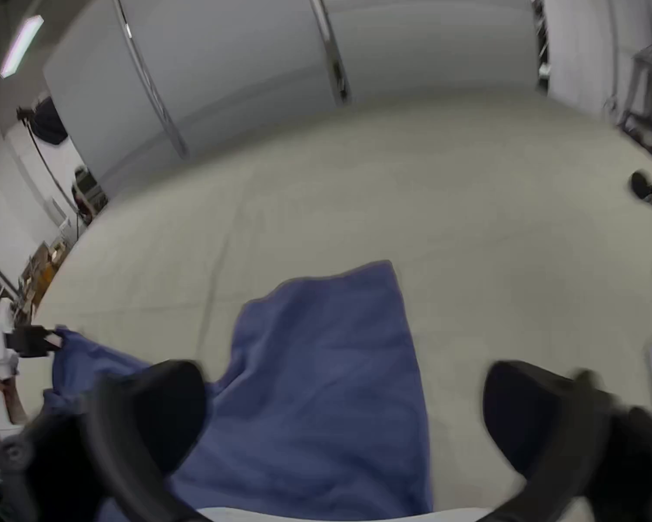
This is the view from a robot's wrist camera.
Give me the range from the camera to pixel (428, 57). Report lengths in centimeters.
85.9 cm from the camera.

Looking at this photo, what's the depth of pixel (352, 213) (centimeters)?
30.2 cm, roughly.

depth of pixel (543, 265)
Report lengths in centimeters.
17.8 cm.

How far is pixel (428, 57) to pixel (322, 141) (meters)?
0.962 m or so.

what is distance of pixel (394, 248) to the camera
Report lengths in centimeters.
24.9 cm or so.

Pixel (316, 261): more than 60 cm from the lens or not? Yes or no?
No.

